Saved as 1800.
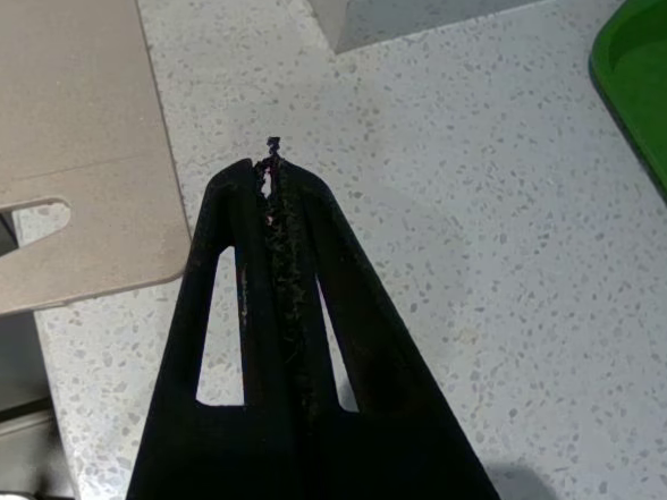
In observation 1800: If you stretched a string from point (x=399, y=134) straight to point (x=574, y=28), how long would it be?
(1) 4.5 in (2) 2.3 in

(1)

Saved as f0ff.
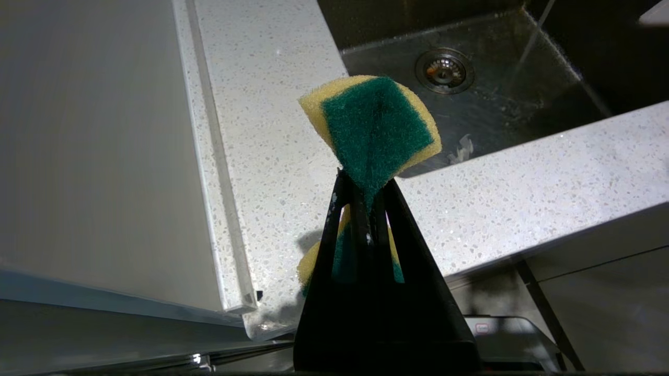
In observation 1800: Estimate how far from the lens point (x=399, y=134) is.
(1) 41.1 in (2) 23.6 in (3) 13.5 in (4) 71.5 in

(3)

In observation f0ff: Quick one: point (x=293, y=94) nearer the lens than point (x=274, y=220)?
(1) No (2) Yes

(1)

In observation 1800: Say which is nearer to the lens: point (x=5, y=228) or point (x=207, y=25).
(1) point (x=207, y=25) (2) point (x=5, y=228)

(2)

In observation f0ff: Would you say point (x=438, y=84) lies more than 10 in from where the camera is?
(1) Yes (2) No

(1)

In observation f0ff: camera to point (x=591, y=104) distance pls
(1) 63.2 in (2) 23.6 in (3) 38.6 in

(2)

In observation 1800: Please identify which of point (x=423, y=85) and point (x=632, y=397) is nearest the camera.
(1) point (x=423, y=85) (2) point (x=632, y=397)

(2)

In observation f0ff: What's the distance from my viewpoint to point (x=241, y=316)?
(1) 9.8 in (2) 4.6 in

(1)

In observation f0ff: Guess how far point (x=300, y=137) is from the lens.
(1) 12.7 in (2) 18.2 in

(1)

